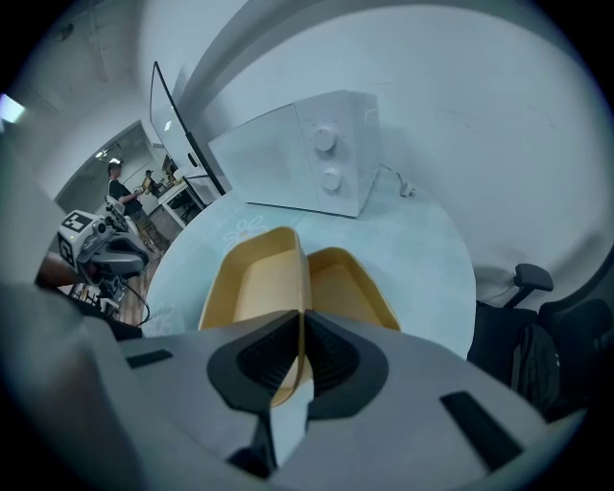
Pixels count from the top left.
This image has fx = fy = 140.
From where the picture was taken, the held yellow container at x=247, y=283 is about 17.9 centimetres away.
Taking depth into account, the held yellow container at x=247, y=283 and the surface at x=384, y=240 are 25.9 centimetres apart.
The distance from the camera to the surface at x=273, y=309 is 15.3 centimetres.
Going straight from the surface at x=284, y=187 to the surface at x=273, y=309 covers 29.9 centimetres.
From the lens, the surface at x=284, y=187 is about 35.7 centimetres away.
